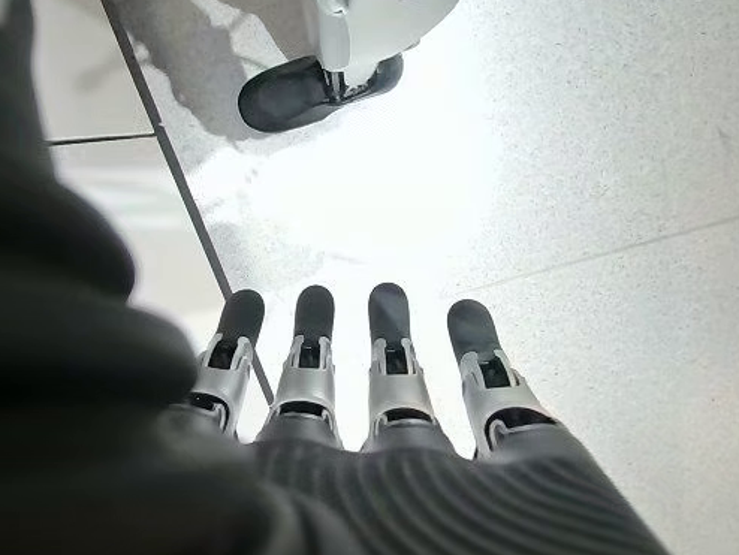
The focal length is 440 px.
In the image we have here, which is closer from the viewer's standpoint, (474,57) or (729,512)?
(474,57)

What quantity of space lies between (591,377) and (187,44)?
0.656 metres

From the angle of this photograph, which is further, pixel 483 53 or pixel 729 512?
pixel 729 512

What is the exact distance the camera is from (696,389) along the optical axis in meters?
0.665

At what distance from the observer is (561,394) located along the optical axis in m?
0.651

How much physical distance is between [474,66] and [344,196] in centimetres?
19.6

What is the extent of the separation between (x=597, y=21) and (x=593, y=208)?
19.9 cm

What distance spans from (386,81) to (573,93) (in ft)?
0.691

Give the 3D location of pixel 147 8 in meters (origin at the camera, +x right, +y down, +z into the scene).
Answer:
(-0.237, -0.288, 0.468)

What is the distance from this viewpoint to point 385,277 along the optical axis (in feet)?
1.923

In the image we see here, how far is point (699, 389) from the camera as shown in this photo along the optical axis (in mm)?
666

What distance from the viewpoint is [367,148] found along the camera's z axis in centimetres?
53.7

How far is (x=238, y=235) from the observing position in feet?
1.814

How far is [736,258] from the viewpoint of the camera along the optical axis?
24.13 inches

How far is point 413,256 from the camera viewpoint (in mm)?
580

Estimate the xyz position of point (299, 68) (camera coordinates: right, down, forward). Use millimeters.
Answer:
(-73, -217, 473)

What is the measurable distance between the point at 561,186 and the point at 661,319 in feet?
0.755

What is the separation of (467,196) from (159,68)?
0.383 m

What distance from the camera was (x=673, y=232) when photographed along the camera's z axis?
1.960 feet

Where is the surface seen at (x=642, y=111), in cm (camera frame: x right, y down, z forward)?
(30.1, -18.4, 55.4)
